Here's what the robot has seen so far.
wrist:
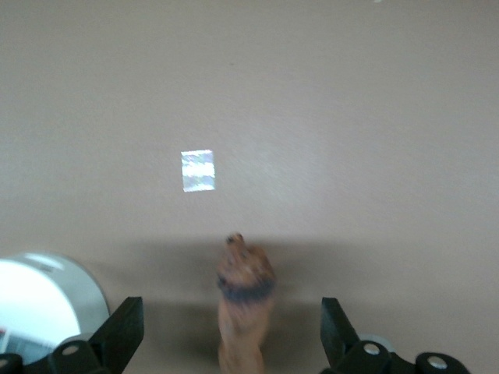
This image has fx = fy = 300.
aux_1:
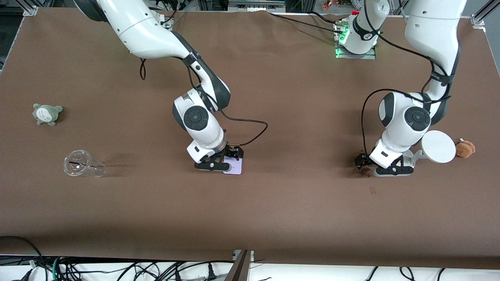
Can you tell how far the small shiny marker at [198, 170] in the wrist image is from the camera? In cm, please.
23.0 cm
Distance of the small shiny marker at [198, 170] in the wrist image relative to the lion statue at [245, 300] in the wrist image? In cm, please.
10.7 cm
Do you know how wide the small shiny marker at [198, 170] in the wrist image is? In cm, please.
2.5 cm
